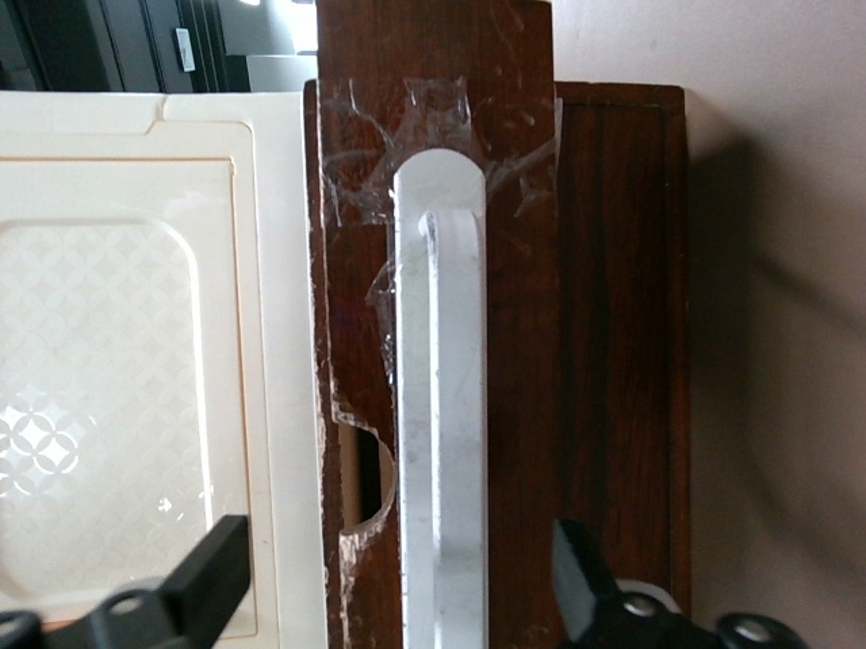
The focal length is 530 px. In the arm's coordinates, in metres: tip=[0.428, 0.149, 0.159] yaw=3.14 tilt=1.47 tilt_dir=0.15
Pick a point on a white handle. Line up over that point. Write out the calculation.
White handle: pixel (441, 446)
Spot straight below the gripper: right of the image
Gap right in the image: about 0.012 m (measured in the arm's xy plane; from this camera angle, the point appears left of the landing spot)
Gap up in the image: about 0.025 m
Image right, in the arm's axes = (cos(yaw), sin(yaw)) = (cos(3.14), sin(3.14)) = (-1.000, 0.002)
Image up, in the arm's axes = (-sin(yaw), cos(yaw)) = (-0.002, -1.000)
Move = gap right * image right + gap up * image up = 0.012 * (-1.000, 0.002) + 0.025 * (-0.002, -1.000) = (-0.012, -0.025) m
Target = tip + move = (0.428, 0.149) + (-0.012, -0.025) = (0.416, 0.124) m
Distance to move = sqrt((-0.012)^2 + (-0.025)^2) = 0.028 m
Already lined up (within 0.02 m)? 0.028 >= 0.02, so no
